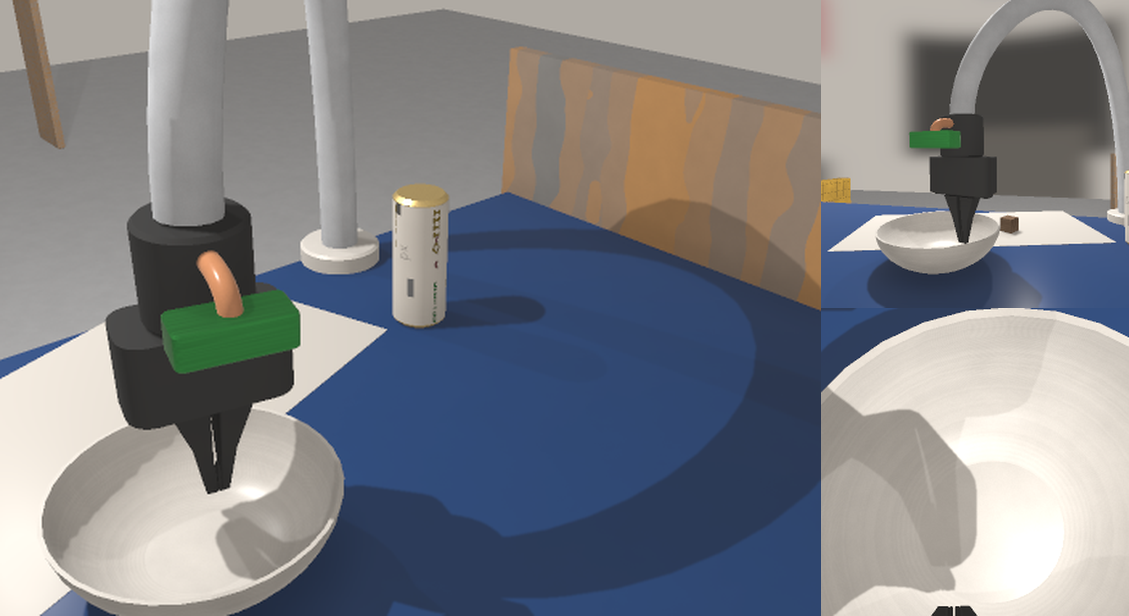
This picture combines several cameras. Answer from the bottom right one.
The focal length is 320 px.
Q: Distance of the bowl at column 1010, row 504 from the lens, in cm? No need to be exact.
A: 17
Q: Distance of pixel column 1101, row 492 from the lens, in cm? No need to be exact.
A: 17
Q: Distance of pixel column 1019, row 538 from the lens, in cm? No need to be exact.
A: 17
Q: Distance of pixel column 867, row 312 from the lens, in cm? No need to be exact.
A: 17
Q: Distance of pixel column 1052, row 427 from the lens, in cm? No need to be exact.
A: 17
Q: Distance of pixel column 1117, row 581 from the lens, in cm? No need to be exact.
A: 17
